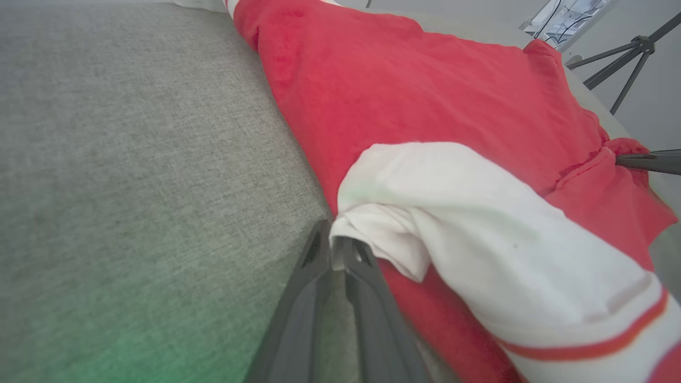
How far is the surface at 110,100 from me, looking through this camera?
Options: 0.12 m | 0.06 m
Answer: 0.12 m
What's the range from the camera to the surface at 187,17?
Options: 1.69 m | 0.78 m | 0.16 m | 0.36 m
Answer: 0.16 m
Depth of the surface at 76,305 from the viewer?
Options: 0.45 m | 0.07 m | 0.25 m | 0.14 m
Answer: 0.07 m
Estimate the camera's range to the surface at 273,178.
Options: 0.24 m | 0.12 m
Answer: 0.12 m
If I'm looking through this camera, how far away is the surface at 59,363?
Options: 0.14 m | 0.03 m | 0.07 m
Answer: 0.07 m
